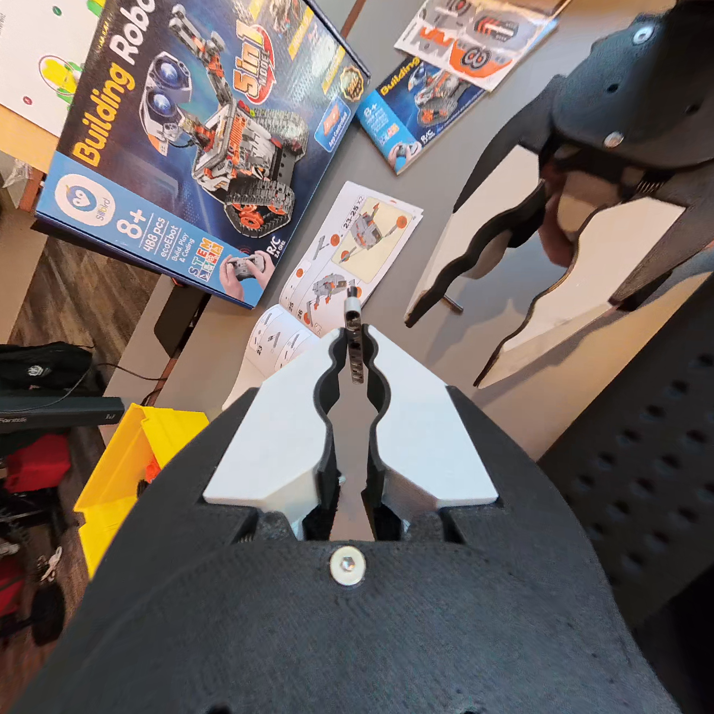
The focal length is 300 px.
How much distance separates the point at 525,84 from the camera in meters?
0.290

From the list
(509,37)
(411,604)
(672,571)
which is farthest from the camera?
(509,37)

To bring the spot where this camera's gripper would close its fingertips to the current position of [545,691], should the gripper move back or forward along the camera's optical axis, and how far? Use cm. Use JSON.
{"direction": "back", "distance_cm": 11.5}

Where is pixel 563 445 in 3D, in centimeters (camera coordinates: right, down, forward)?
(15.8, 6.8, 22.9)

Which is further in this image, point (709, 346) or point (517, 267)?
point (517, 267)

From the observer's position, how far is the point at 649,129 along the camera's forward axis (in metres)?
0.118

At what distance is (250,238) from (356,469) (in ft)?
1.003

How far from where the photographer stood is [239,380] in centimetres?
43.8

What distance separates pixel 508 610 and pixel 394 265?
32.6 cm

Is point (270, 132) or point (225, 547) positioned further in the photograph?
point (270, 132)

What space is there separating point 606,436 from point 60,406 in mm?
770

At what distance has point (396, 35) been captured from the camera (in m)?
0.375

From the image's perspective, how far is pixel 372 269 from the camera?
1.145 feet

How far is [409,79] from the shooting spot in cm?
35.3

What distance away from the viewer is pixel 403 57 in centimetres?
36.6

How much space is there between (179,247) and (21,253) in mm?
5288

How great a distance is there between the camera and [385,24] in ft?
1.263

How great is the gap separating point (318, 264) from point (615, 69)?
1.008 feet

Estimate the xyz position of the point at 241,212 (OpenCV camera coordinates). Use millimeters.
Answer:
(-138, -172, 357)

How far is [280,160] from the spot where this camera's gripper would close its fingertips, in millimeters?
306

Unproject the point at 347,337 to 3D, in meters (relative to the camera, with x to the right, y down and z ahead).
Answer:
(-0.004, -0.009, 0.140)

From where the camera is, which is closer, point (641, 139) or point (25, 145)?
point (641, 139)

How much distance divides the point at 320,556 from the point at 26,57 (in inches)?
19.95

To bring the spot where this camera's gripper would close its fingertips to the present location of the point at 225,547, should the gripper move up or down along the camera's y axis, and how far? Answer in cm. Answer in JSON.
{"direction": "down", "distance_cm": 4.8}

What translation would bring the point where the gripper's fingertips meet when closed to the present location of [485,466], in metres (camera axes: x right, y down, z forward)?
(0.031, 0.040, -0.082)

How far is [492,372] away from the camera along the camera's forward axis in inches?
5.85

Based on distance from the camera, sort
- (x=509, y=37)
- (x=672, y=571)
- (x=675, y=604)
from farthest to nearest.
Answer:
(x=509, y=37)
(x=675, y=604)
(x=672, y=571)
